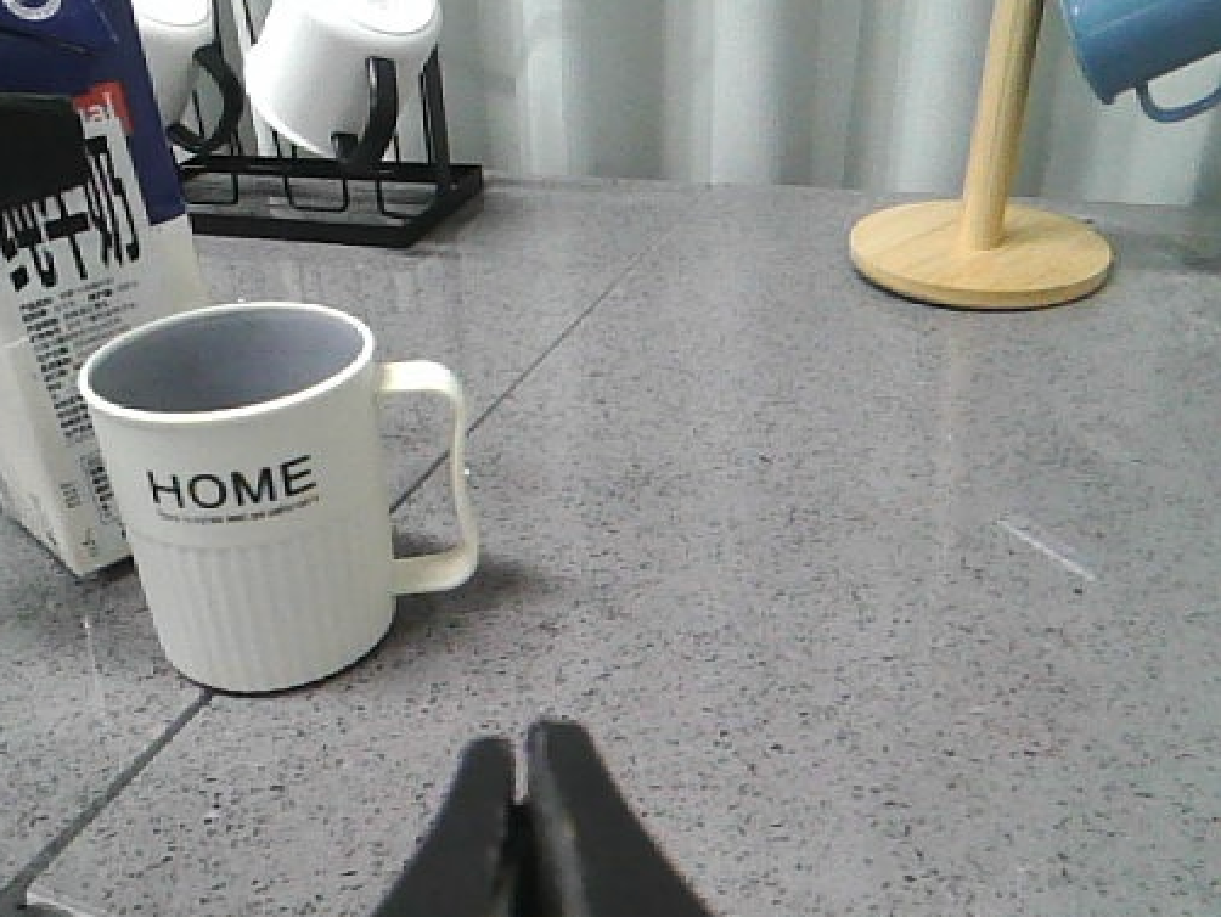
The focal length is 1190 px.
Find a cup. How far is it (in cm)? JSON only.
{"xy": [246, 512], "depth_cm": 32.8}
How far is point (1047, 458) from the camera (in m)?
0.456
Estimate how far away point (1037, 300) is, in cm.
57.4
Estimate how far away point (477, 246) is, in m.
0.705
